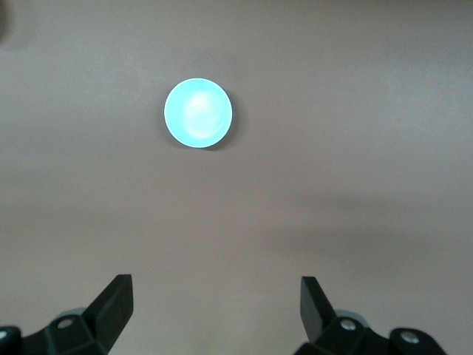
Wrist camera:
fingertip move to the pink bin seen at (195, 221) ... no pink bin visible
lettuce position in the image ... not found
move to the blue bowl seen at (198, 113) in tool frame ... left: 6.0 cm, then up: 13.7 cm, then forward: 38.9 cm
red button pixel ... not in frame
